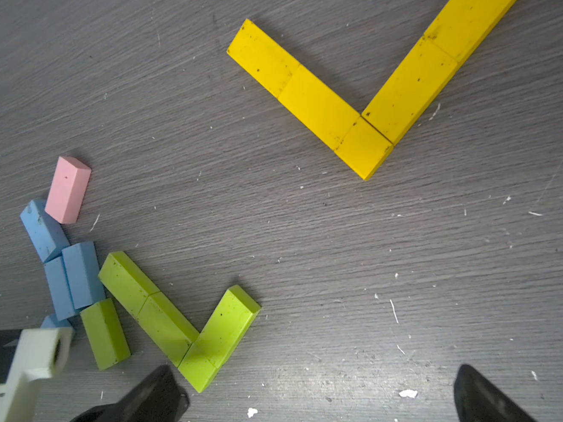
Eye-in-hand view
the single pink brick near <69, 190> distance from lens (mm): 300
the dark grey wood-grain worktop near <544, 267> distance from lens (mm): 180
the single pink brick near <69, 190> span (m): 0.066
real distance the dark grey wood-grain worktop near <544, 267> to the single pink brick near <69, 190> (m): 0.428
